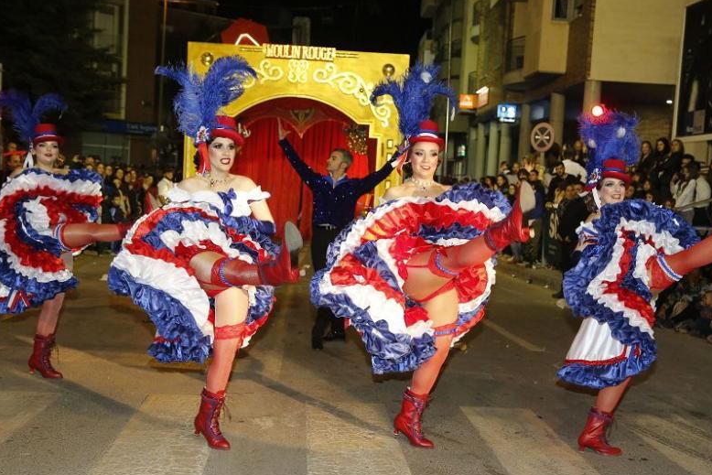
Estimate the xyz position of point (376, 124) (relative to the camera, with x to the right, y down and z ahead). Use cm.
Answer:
(35, -190, 1450)

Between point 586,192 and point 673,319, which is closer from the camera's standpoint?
point 586,192

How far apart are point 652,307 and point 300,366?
329 centimetres

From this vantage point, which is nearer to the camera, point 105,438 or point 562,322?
point 105,438

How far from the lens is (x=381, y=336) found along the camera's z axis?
513 centimetres

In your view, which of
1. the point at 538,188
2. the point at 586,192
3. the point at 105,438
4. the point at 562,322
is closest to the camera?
the point at 105,438

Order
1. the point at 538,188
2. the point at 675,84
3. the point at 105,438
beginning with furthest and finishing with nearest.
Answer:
1. the point at 675,84
2. the point at 538,188
3. the point at 105,438

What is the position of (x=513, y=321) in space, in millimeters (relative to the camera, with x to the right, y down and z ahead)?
(2012, 1073, 10973)

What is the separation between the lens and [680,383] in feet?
25.6

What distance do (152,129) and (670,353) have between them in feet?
121

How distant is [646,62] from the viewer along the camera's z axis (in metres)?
23.6

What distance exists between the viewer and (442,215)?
5166 mm

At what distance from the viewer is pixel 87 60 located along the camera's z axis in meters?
29.4

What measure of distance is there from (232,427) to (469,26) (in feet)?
138

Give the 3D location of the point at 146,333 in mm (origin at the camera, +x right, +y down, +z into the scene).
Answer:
(-2150, 989, 8906)

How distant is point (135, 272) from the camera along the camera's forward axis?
202 inches

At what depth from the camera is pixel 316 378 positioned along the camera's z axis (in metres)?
7.14

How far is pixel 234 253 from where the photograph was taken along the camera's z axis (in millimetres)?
5135

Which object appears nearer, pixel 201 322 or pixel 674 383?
pixel 201 322

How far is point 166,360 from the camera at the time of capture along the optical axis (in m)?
5.31

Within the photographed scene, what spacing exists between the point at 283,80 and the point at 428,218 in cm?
971

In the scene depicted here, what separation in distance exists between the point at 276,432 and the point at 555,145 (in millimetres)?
16276

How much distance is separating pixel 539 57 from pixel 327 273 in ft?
77.6
